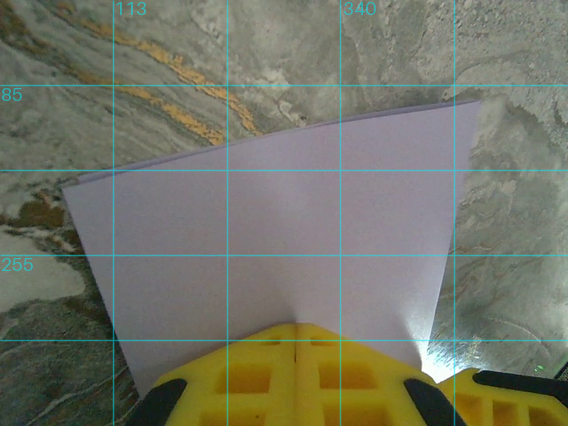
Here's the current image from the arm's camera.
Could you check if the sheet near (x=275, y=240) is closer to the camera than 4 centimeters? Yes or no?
no
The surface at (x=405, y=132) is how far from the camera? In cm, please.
It's about 9.2 centimeters away.
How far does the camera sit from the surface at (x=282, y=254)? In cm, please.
Estimated at 8.1 centimeters.
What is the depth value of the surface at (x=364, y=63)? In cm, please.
Its depth is about 7.8 centimeters.
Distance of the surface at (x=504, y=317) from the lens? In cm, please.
It's about 19.2 centimeters away.
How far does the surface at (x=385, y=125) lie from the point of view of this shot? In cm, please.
Close to 8.7 centimeters.
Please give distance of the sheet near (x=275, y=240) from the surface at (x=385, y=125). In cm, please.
~4.0 centimeters
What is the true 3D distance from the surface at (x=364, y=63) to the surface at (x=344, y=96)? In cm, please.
My estimate is 0.9 centimeters.
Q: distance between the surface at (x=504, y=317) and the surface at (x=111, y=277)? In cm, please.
20.6 centimeters
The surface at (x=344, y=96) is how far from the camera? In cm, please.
Roughly 7.8 centimeters.
